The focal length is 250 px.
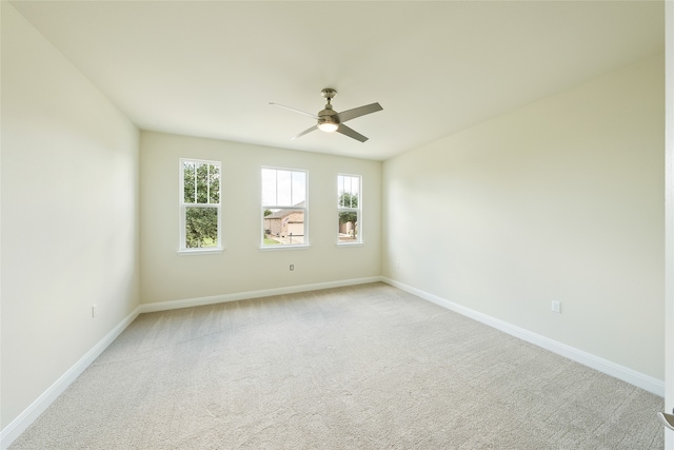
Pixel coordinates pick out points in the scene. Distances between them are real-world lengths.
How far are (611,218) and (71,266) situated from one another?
4.65m

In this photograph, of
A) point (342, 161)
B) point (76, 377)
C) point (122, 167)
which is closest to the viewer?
point (76, 377)

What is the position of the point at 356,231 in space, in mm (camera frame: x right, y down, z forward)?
(409, 133, 5301)

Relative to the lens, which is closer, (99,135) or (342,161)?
(99,135)

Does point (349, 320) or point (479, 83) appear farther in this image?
point (349, 320)

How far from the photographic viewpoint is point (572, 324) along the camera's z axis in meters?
2.48

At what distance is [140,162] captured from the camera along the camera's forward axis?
3.57m

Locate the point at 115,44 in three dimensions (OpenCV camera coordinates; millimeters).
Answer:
(-1633, -1327, 1858)

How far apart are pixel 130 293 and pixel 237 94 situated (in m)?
2.87

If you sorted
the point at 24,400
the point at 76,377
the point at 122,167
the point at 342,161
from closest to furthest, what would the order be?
the point at 24,400
the point at 76,377
the point at 122,167
the point at 342,161

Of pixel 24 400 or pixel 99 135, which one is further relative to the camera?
pixel 99 135

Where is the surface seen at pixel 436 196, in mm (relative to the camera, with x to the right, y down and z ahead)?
(1606, -459, 4070)

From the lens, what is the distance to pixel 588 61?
2057mm

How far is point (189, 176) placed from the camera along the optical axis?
3.88 metres

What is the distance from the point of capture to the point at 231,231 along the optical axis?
13.5 feet

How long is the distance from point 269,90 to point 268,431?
2788 mm

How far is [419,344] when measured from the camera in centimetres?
278

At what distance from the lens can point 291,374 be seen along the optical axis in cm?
223

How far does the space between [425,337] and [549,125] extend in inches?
104

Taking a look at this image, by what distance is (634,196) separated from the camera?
2.11 metres

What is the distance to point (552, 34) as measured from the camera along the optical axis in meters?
1.76

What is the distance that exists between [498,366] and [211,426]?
244cm

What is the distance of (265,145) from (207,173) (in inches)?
40.5
